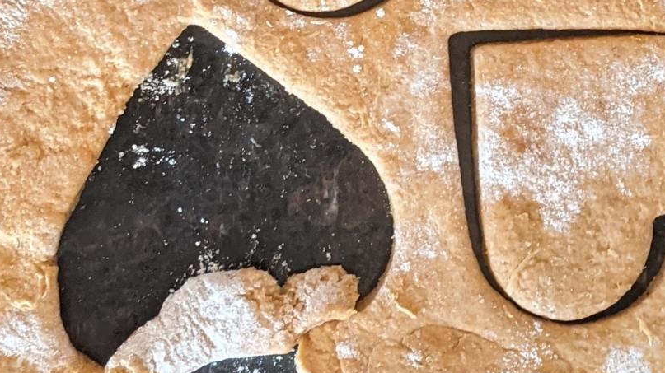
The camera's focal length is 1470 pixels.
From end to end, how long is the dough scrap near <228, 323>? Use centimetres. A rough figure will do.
6 centimetres
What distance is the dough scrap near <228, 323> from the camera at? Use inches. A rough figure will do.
13 inches
